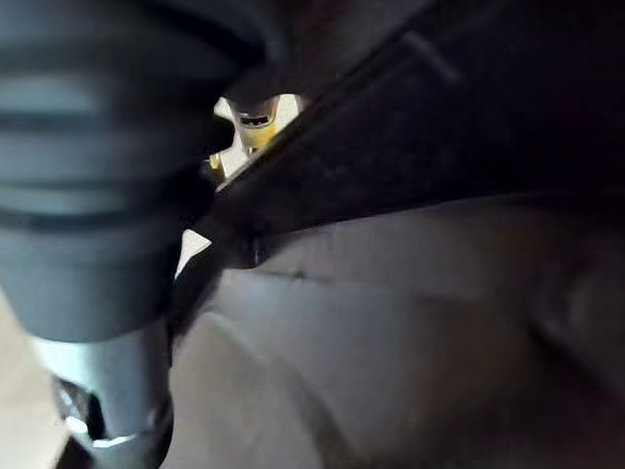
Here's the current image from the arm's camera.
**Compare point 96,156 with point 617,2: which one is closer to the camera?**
point 96,156

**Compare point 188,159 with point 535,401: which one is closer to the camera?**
point 188,159

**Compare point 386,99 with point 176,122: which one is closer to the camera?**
point 176,122

